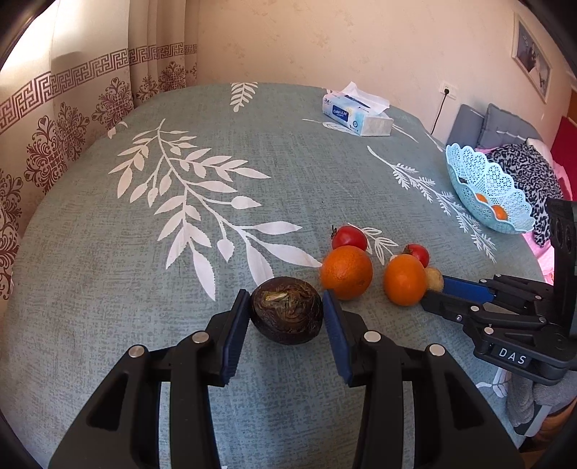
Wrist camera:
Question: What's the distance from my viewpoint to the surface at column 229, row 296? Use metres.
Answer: 0.149

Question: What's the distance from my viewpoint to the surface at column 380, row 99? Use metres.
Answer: 0.336

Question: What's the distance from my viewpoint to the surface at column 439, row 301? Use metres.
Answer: 0.138

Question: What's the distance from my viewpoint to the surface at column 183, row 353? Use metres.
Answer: 0.066

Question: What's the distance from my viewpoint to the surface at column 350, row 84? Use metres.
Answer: 0.385

